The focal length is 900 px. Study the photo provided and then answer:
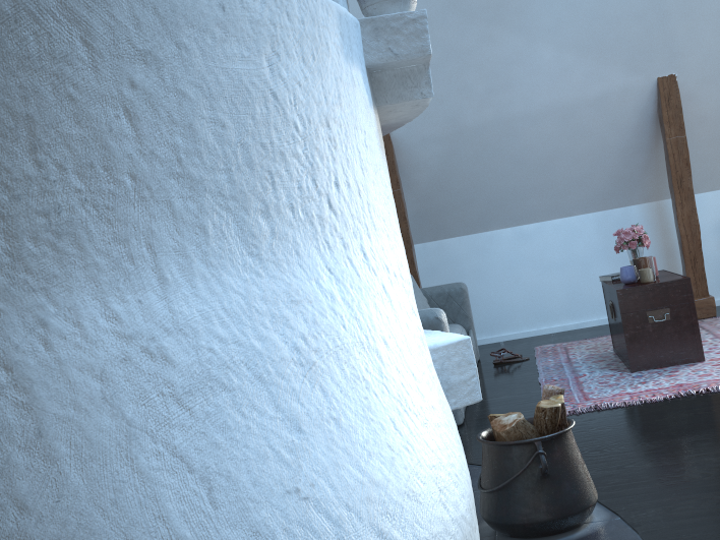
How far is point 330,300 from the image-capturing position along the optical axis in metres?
1.87

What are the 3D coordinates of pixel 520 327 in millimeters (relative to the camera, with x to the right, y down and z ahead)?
(1373, 496, 7687)

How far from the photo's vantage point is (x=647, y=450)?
3.52 meters

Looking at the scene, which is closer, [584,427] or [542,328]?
[584,427]

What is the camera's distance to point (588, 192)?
739 cm

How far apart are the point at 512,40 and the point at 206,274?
5255 millimetres

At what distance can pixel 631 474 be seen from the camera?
3.25 meters

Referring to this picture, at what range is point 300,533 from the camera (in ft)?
4.62

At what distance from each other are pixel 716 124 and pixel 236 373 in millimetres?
6271

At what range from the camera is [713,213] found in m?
7.37

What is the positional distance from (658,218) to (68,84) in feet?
21.7

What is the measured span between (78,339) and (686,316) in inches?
170

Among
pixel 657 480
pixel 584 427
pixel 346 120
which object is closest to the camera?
pixel 346 120

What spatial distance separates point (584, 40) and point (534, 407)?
302 cm

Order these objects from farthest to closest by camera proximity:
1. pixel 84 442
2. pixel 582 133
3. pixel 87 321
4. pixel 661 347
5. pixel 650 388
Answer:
pixel 582 133
pixel 661 347
pixel 650 388
pixel 87 321
pixel 84 442

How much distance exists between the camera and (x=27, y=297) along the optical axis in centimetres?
148

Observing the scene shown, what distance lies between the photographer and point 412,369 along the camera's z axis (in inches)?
80.7

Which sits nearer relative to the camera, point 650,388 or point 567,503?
point 567,503

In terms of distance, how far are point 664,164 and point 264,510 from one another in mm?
6459

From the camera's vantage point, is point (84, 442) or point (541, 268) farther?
point (541, 268)

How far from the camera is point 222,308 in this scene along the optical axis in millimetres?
1645

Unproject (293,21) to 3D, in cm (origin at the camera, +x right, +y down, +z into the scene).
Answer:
(-15, -55, 200)

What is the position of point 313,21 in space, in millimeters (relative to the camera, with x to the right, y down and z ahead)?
(-107, -574, 2077)
